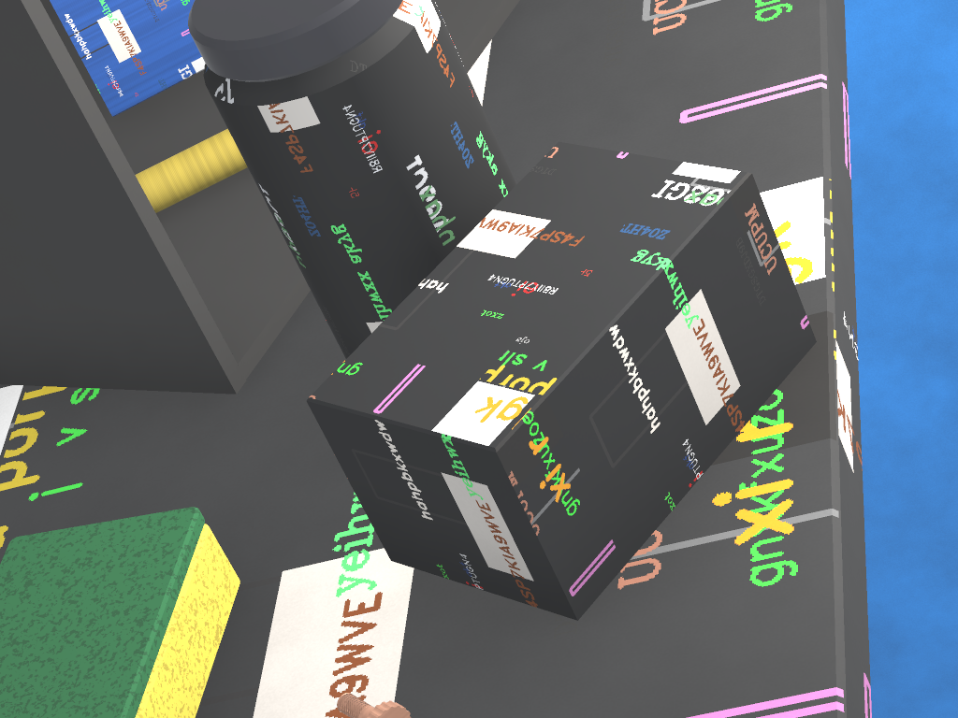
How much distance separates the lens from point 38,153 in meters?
0.89

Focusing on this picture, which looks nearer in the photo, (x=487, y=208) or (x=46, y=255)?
(x=487, y=208)

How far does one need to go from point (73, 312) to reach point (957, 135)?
0.68 metres

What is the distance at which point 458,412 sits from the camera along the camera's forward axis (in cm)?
76.4

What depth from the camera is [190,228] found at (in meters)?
1.02

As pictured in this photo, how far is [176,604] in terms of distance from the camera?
81.3cm

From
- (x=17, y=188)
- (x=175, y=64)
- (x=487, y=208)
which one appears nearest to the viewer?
(x=487, y=208)

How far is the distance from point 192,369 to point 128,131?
18.7cm

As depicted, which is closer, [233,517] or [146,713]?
[146,713]

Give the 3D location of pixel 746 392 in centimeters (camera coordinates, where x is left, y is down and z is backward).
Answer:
(-7.9, 1.0, -81.9)

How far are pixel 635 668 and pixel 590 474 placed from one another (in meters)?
0.06

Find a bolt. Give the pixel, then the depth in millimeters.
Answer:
(367, 710), 771 millimeters

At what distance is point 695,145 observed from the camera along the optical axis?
0.95 m

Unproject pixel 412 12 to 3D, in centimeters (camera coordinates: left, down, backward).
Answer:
(2.0, -10.2, -82.0)

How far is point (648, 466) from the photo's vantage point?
793mm

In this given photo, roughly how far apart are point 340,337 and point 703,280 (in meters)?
0.14

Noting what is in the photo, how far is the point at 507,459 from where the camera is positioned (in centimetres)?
74.9

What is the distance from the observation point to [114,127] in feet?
3.61
